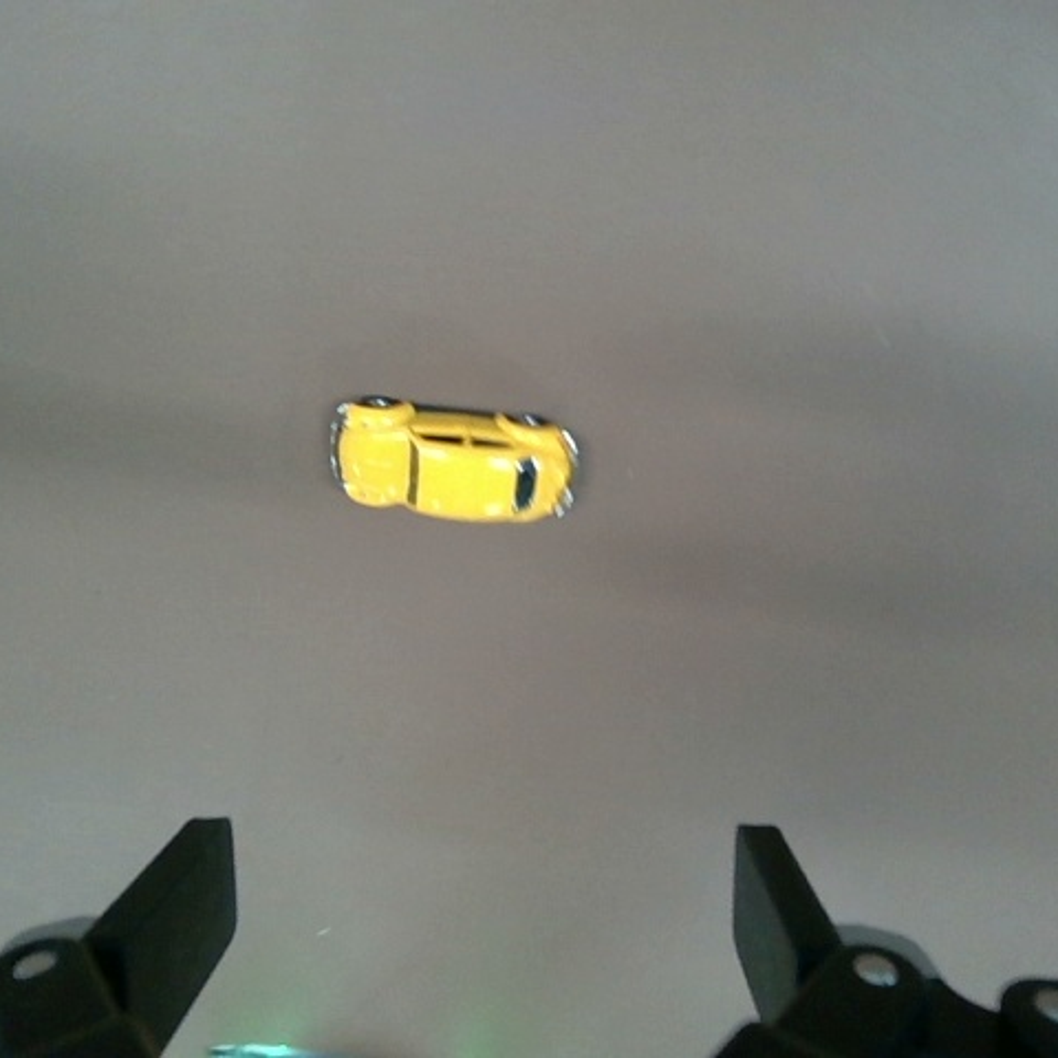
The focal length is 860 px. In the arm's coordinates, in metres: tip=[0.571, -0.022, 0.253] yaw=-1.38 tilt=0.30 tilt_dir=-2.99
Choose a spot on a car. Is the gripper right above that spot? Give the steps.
Car: pixel (437, 461)
Where the gripper would land: (522, 461)
Error right in the picture ≈ -0.036 m
Error up in the picture ≈ 0.002 m
Picture right, in the arm's axes = (cos(yaw), sin(yaw)) = (cos(-1.38), sin(-1.38)) = (0.190, -0.982)
Picture up, in the arm's axes = (-sin(yaw), cos(yaw)) = (0.982, 0.190)
Move = error right × picture right + error up × picture up = -0.036 × (0.190, -0.982) + 0.002 × (0.982, 0.190) = (-0.005, 0.036) m
Goal = tip + move = (0.571, -0.022) + (-0.005, 0.036) = (0.566, 0.014) m
Length of the move = √((-0.005)² + 0.036²) = 0.036 m
Lined up (within 0.02 m)? 0.036 ≥ 0.02, so no
